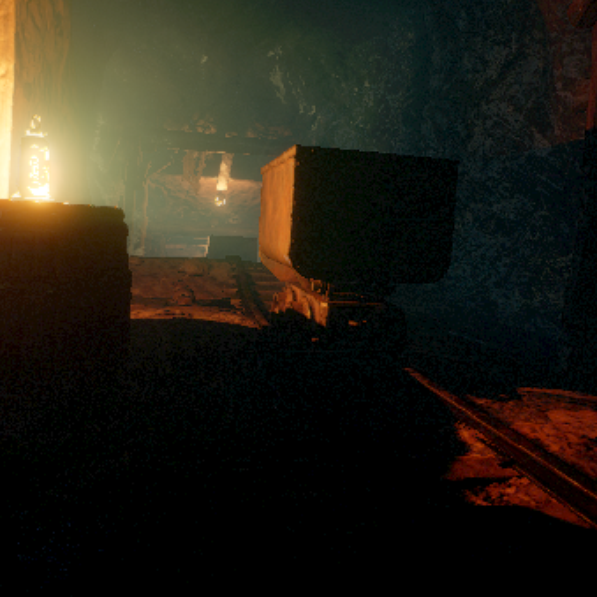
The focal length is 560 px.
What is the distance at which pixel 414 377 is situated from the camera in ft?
11.5

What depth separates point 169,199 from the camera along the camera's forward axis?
17.5 m

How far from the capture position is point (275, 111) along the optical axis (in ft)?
40.6

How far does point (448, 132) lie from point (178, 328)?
494cm

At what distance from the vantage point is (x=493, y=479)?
91.7 inches

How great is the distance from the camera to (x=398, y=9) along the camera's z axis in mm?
9213

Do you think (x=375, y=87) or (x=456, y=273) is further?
(x=375, y=87)

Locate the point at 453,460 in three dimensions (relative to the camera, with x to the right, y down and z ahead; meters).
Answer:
(0.67, 0.69, 2.48)

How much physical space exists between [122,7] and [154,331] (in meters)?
6.95

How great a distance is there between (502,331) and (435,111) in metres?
3.49

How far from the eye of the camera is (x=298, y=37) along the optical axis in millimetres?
9911

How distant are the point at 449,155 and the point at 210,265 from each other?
3585mm

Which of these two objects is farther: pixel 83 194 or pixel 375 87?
pixel 375 87

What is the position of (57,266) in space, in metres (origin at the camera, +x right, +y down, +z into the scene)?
(-1.00, -0.14, 2.35)

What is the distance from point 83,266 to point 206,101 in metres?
10.5

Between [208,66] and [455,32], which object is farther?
[208,66]

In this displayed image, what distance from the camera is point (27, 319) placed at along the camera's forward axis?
2330 mm

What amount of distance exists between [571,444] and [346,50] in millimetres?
9359

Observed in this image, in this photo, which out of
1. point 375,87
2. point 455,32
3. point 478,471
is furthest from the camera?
point 375,87

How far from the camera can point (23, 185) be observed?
9.88 ft

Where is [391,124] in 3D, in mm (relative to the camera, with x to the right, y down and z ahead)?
(1573, -2968, 9327)

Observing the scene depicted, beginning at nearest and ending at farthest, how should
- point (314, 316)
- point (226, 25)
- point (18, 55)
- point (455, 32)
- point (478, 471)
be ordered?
1. point (478, 471)
2. point (314, 316)
3. point (18, 55)
4. point (455, 32)
5. point (226, 25)

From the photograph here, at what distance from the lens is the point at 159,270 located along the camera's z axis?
717cm
